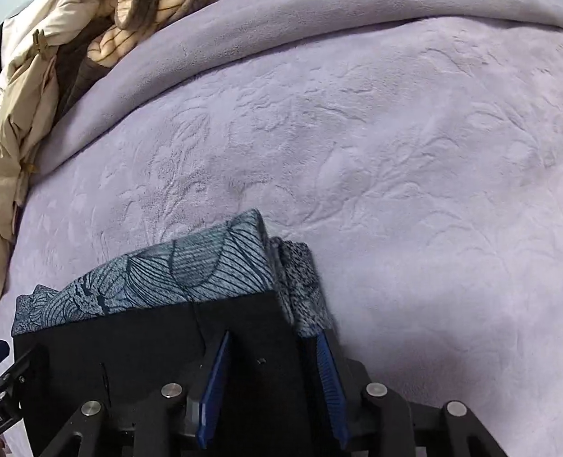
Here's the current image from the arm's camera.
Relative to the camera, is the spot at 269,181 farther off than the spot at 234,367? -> Yes
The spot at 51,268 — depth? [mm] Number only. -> 235
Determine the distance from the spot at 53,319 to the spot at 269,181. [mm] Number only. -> 166
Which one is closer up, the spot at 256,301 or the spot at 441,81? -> spot at 256,301
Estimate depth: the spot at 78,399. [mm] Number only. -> 113
